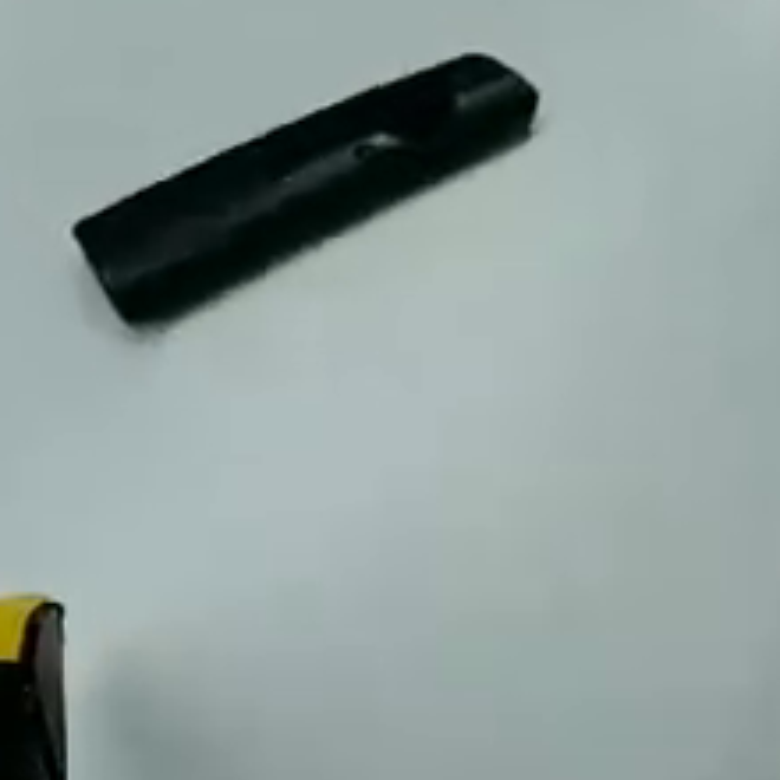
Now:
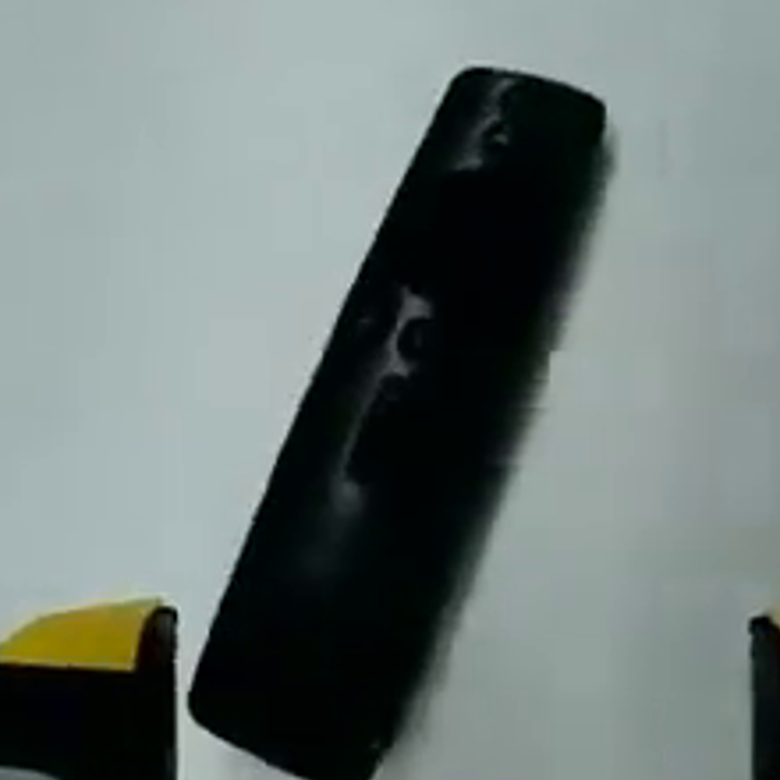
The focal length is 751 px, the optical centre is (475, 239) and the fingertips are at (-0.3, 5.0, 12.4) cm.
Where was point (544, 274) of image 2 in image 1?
[437, 165]
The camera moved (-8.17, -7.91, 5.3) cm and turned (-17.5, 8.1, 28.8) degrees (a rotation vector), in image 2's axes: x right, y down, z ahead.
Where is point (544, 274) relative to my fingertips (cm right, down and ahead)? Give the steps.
In image 1: (437, 165)
Lens distortion: small
Without the rotation = (437, 165) rotated by (17.5, -8.1, -28.8) degrees = (231, -16)
Parallax in x = 231 - 544 = -313 px
Pixels from centre = 231 - 475 = -244 px
Depth = (focal length · move right - pixels from centre · move ahead) / parallax = (751 · (-8.17) - (-244) · 5.3) / (-313) = (-6135.67 - (-1293.2)) / (-313) = -4842.47 / (-313) = 15.5 cm
Right of the camera = (x - centre x) · depth / focal length = (544 - 475) · 15.5 / 751 = 1.4 cm
Down from the camera = (y - centre y) · depth / focal length = (274 - 239) · 15.5 / 751 = 0.7 cm
From the fingertips = (right, down, depth) - fingertips = (1.4, 0.7, 15.5) - (-0.3, 5.0, 12.4) = (1.7, -4.3, 3.1) cm
Between the fingers? no
